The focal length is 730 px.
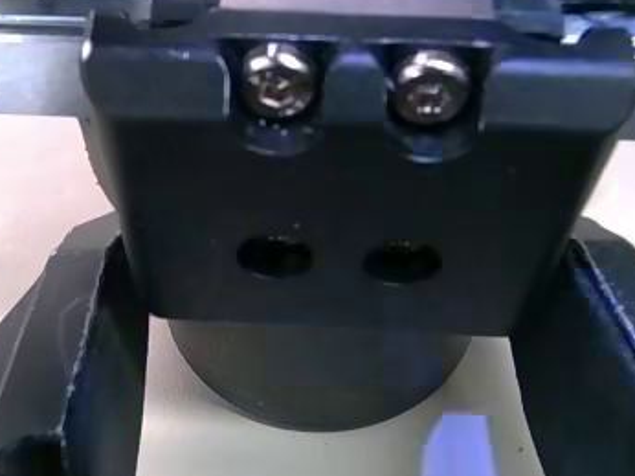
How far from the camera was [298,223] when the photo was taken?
5.9 cm

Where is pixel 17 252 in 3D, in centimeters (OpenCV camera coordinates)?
(-4.8, 0.2, 11.3)

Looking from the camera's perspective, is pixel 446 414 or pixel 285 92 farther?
pixel 446 414

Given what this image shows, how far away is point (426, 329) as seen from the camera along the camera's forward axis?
6.5 centimetres

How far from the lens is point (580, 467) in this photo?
7.2cm

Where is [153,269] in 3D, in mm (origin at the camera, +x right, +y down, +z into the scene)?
(-14, 3, 60)

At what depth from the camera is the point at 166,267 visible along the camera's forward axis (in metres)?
0.060

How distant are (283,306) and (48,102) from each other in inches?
1.08

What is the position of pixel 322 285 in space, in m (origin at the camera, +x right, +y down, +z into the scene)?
(0.000, 0.004, 0.064)

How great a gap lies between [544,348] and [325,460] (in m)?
0.036

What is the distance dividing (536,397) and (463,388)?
0.026 meters

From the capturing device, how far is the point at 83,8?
5.8 centimetres

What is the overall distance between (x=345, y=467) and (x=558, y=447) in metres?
0.032

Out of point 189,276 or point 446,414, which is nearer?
point 189,276

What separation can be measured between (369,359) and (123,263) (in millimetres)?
28

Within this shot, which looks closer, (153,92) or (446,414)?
(153,92)

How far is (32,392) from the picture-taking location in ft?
0.197

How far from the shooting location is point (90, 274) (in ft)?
0.228

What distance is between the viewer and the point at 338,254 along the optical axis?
0.201 feet

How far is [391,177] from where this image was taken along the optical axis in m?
0.056
